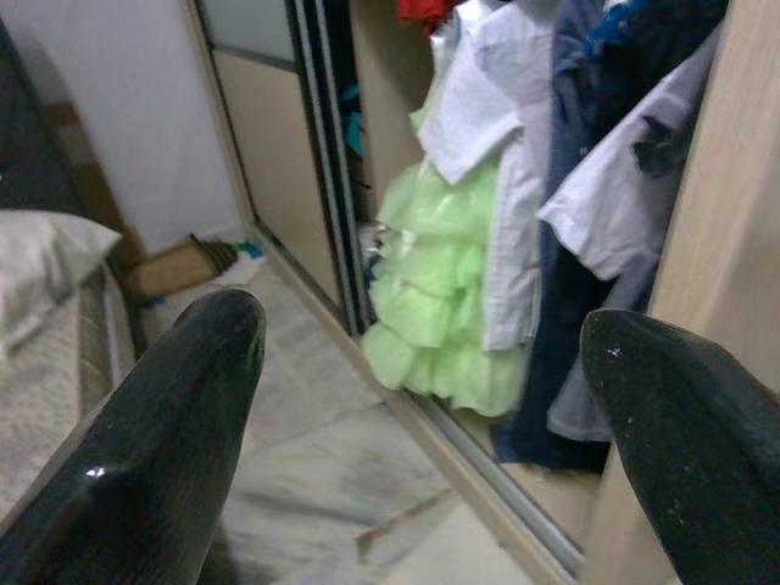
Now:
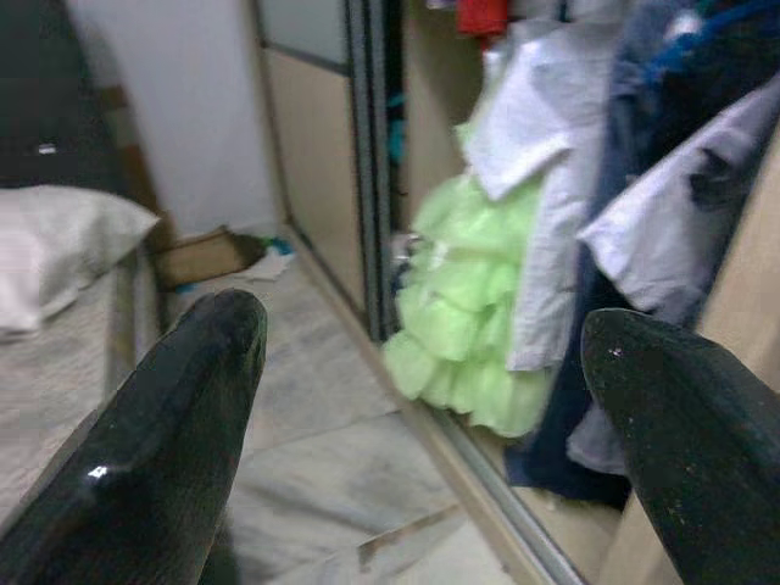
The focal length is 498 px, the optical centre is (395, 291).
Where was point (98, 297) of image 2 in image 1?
[64, 320]
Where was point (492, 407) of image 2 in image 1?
[473, 389]
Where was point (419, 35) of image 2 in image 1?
[366, 26]
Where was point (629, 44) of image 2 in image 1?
[568, 18]
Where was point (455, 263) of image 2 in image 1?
[422, 251]
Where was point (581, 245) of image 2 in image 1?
[542, 222]
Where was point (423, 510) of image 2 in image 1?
[416, 496]
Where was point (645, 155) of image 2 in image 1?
[593, 128]
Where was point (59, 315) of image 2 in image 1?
[24, 342]
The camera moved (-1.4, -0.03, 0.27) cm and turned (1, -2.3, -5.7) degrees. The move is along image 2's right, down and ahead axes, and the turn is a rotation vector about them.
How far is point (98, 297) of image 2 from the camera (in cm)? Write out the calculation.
In image 1: (64, 320)
Lens distortion: small
With the camera's turn undone = (64, 320) rotated by (-1, 2.3, 5.7) degrees = (90, 297)
Disparity in x = 90 - 98 = -8 px, too small to triangulate
Depth ≈ 85.9 cm
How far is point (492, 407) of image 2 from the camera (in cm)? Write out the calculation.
In image 1: (473, 389)
Lens distortion: small
With the camera's turn undone = (473, 389) rotated by (-1, 2.3, 5.7) degrees = (483, 407)
Disparity in x = 483 - 492 = -9 px, too small to triangulate
Depth ≈ 76.9 cm
